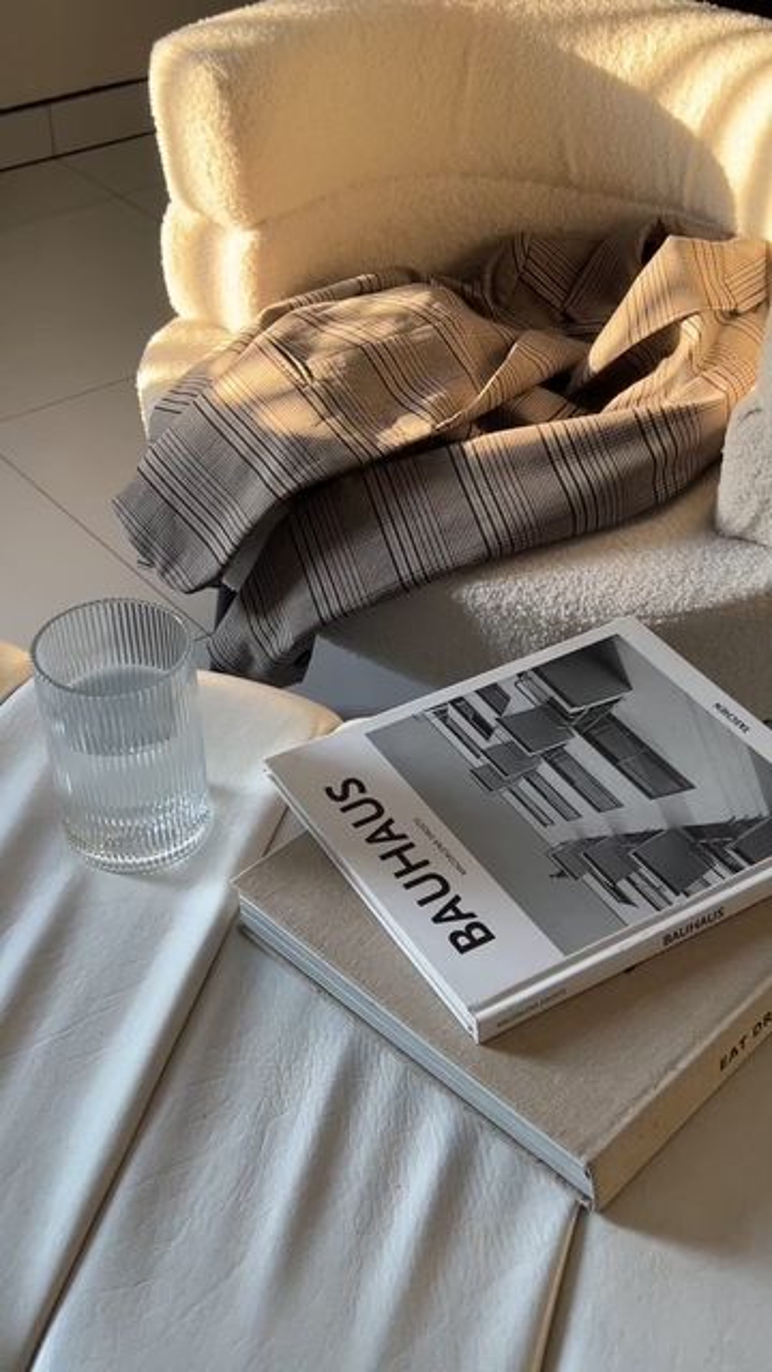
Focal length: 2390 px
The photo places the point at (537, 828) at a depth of 111 cm.
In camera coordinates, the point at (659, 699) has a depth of 117 cm.
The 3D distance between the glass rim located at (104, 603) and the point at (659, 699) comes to 28 cm.
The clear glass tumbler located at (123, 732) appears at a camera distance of 113 cm.
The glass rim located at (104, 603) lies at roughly 119 cm from the camera.
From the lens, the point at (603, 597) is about 131 cm away.
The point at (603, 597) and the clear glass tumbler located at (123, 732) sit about 31 cm from each other.
